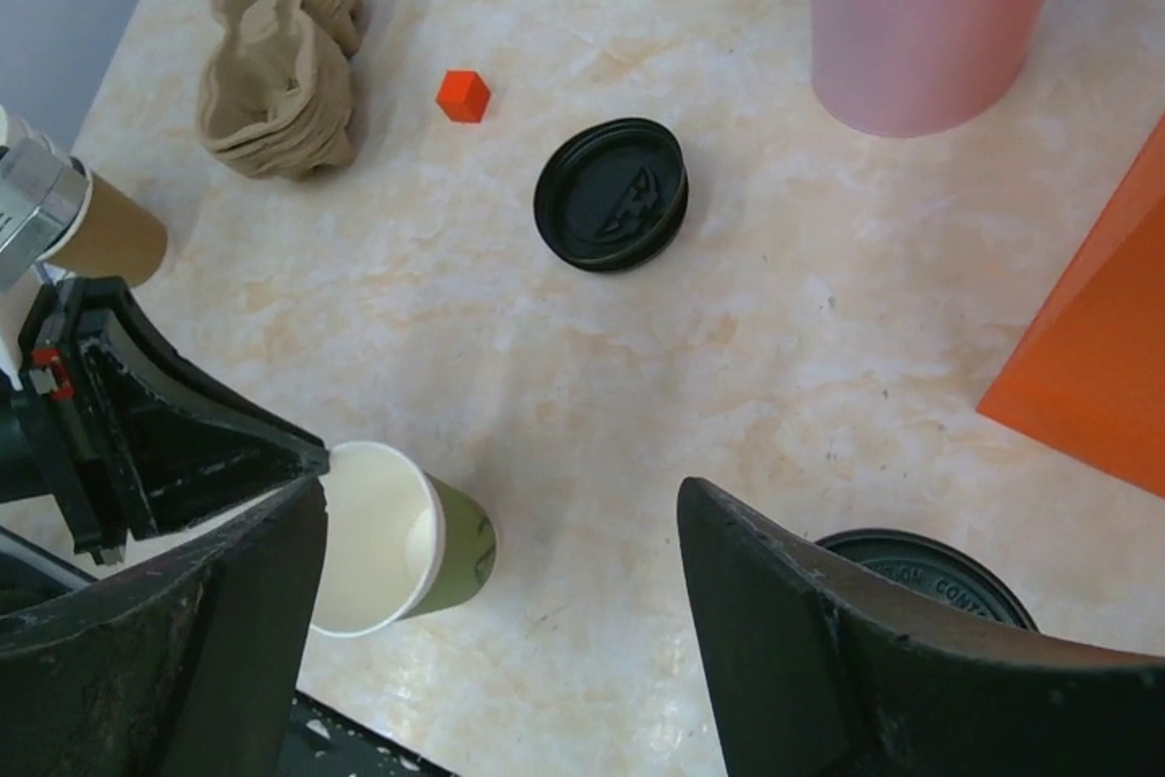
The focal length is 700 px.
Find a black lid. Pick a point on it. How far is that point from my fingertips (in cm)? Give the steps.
Where the fingertips would meet: pixel (501, 490), depth ≈ 14.9 cm
Black lid: pixel (612, 182), depth ≈ 42.0 cm
Ahead = object depth − fingertip depth = 42.0 − 14.9 = 27.1 cm
Right of the fingertips ≈ 6.0 cm
Down from the fingertips ≈ -14.7 cm
Total distance = √(ahead² + right² + down²) = √(27.1² + 6.0² + (-14.7)²) = 31.4 cm
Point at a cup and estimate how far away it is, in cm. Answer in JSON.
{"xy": [916, 60], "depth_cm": 32.9}
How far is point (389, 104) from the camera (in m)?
0.54
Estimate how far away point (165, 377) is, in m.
0.28
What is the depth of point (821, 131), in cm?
40.1
